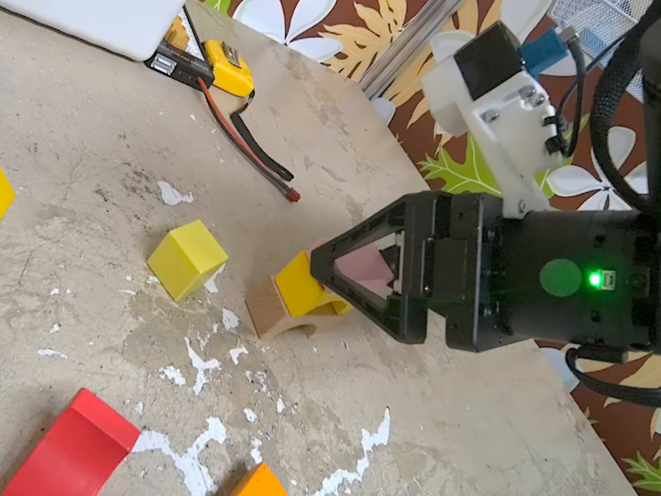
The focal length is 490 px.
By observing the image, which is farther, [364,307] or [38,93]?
[38,93]

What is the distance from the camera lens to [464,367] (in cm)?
52.0

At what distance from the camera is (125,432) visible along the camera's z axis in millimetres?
184

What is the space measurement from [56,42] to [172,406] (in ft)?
0.908

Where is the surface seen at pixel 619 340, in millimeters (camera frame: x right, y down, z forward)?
(115, 36, 224)

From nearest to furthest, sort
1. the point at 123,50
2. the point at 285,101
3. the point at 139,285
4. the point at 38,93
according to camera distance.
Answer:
the point at 139,285 < the point at 38,93 < the point at 123,50 < the point at 285,101

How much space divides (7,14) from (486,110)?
1.068 feet

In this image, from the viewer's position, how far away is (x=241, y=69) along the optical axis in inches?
19.76

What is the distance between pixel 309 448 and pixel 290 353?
61 mm

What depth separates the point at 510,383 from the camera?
58.1cm

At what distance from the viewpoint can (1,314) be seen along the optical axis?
0.658 ft

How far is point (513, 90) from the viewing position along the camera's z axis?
0.842 ft

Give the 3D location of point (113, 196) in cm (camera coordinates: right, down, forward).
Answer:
(-14.0, -3.1, 29.7)

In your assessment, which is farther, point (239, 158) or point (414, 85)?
point (414, 85)

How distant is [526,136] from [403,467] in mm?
219

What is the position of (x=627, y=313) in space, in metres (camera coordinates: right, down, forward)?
(0.115, 0.025, 0.218)

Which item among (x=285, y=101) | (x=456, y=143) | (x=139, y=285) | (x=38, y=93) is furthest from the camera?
(x=456, y=143)

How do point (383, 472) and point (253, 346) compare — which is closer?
point (253, 346)

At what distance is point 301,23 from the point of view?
30.59 inches

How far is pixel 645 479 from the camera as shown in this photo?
0.716 m

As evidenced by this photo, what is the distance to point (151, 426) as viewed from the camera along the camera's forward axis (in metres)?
0.226

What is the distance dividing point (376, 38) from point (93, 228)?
741mm

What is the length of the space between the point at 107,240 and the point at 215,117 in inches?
8.39
